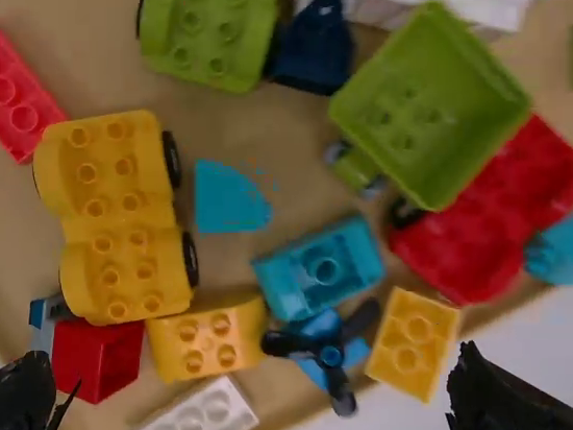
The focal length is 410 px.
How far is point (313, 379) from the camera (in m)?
0.205
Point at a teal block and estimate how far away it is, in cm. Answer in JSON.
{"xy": [320, 269], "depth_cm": 19.9}
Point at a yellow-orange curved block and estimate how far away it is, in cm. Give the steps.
Position in the image: (207, 339)
Opposite edges: (151, 348), (265, 322)
Apparent size = √((265 - 151)² + (348 - 322)²) = 117 px
Actual size ≈ 5.8 cm
Depth = focal length · actual size / apparent size = 410 · 5.8 / 117 = 20.3 cm
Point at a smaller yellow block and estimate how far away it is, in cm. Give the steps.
Position in the image: (414, 345)
Opposite edges: (394, 388), (430, 298)
Apparent size = √((430 - 394)² + (388 - 298)²) = 97 px
Actual size ≈ 4.8 cm
Depth = focal length · actual size / apparent size = 410 · 4.8 / 97 = 20.3 cm
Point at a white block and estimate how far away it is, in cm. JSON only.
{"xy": [193, 428], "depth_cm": 21.4}
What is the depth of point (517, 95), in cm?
16.9
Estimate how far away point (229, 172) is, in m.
0.181
